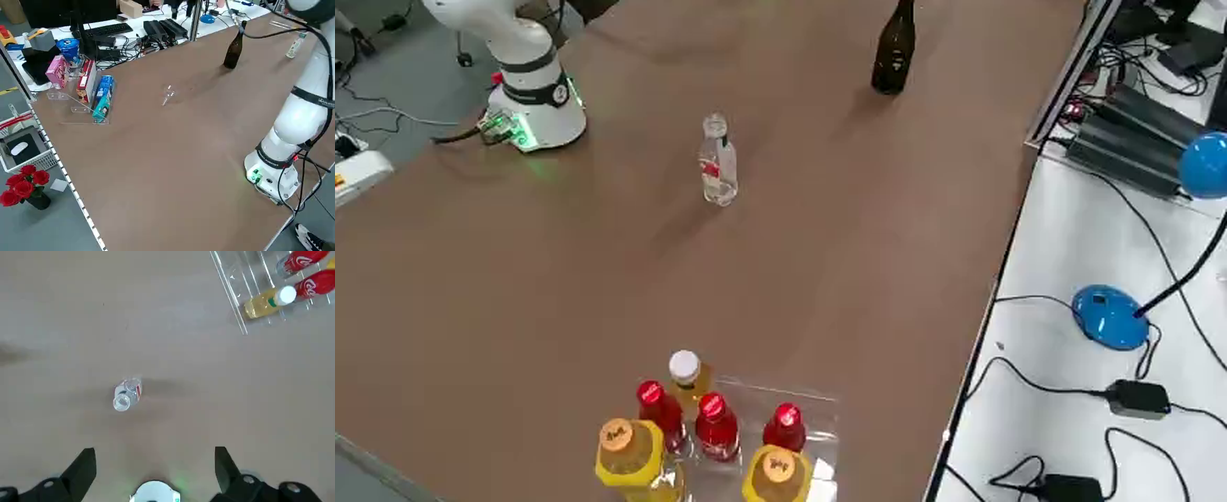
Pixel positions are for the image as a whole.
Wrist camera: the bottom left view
Lateral offset direction of the drink at (x=125, y=395) relative to the TCP: left or right? Tell me briefly.
Going by the photo, left.
How far forward must the end effector still travel before its fingertips draw even with the drink at (x=125, y=395)? Tell me briefly.
Roughly 13.8in.
